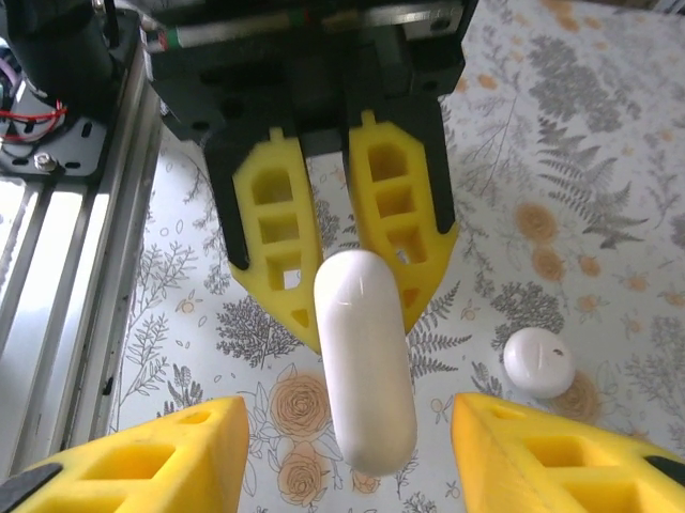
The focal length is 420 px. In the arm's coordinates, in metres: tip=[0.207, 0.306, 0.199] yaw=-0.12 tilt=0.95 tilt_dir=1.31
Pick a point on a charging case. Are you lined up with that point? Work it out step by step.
Charging case: pixel (364, 363)
Going straight down, the gripper lands at: (347, 417)
Error right in the picture ≈ 0.003 m
Error up in the picture ≈ 0.010 m
Picture right, in the arm's axes = (cos(yaw), sin(yaw)) = (cos(-0.12), sin(-0.12)) = (0.993, -0.120)
Picture up, in the arm's axes = (-sin(yaw), cos(yaw)) = (0.120, 0.993)
Move = error right · picture right + error up · picture up = 0.003 · (0.993, -0.120) + 0.010 · (0.120, 0.993) = (0.004, 0.010) m
Target = tip + move = (0.207, 0.306) + (0.004, 0.010) = (0.211, 0.316) m
Length of the move = √(0.004² + 0.010²) = 0.011 m
Lined up (within 0.02 m)? 0.011 < 0.02, so yes
